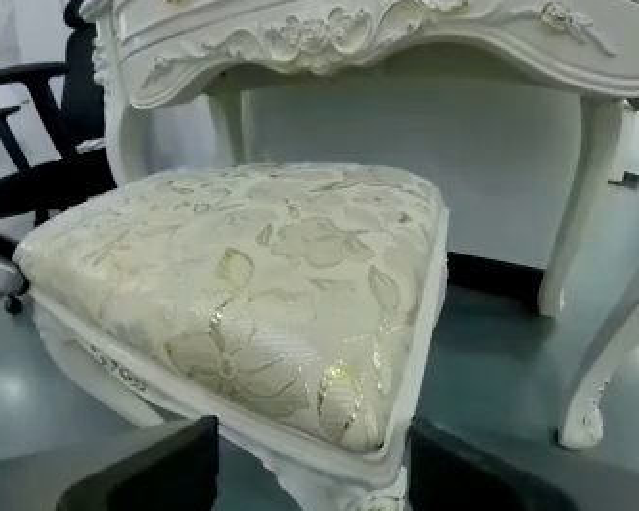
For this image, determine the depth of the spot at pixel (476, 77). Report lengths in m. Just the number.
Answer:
0.526
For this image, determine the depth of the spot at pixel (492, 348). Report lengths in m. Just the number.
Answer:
0.591
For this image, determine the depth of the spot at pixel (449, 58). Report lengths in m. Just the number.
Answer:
0.523
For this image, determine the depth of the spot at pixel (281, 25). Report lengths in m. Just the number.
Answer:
0.306
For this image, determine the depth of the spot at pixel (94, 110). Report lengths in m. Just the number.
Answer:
0.830
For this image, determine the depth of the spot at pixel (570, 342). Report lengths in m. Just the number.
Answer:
0.557
